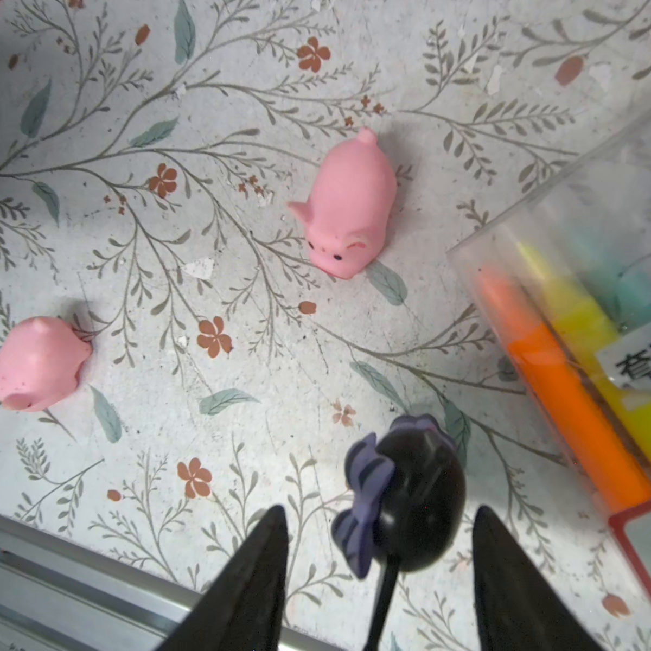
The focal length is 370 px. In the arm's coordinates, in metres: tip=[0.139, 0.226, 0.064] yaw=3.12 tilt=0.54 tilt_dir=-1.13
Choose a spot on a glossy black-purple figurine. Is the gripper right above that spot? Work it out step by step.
Glossy black-purple figurine: pixel (404, 473)
Spot straight below the gripper: (376, 525)
Error right in the picture ~ 0.007 m
Error up in the picture ~ 0.012 m
Picture right, in the arm's axes = (cos(yaw), sin(yaw)) = (cos(3.12), sin(3.12)) = (-1.000, 0.022)
Picture up, in the arm's axes = (-sin(yaw), cos(yaw)) = (-0.022, -1.000)
Move = error right * picture right + error up * picture up = 0.007 * (-1.000, 0.022) + 0.012 * (-0.022, -1.000) = (-0.007, -0.012) m
Goal = tip + move = (0.139, 0.226) + (-0.007, -0.012) = (0.132, 0.214) m
Length of the move = sqrt((-0.007)**2 + (-0.012)**2) = 0.014 m
Lined up (within 0.02 m)? 0.014 < 0.02, so yes
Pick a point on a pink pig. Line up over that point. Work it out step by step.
Pink pig: pixel (343, 215)
Spot straight below the gripper: (376, 525)
Error right in the picture ~ -0.019 m
Error up in the picture ~ 0.085 m
Picture right, in the arm's axes = (cos(yaw), sin(yaw)) = (cos(3.12), sin(3.12)) = (-1.000, 0.022)
Picture up, in the arm's axes = (-sin(yaw), cos(yaw)) = (-0.022, -1.000)
Move = error right * picture right + error up * picture up = -0.019 * (-1.000, 0.022) + 0.085 * (-0.022, -1.000) = (0.017, -0.085) m
Goal = tip + move = (0.139, 0.226) + (0.017, -0.085) = (0.156, 0.141) m
Length of the move = sqrt(0.017**2 + (-0.085)**2) = 0.087 m
Already lined up (within 0.02 m)? 0.087 >= 0.02, so no
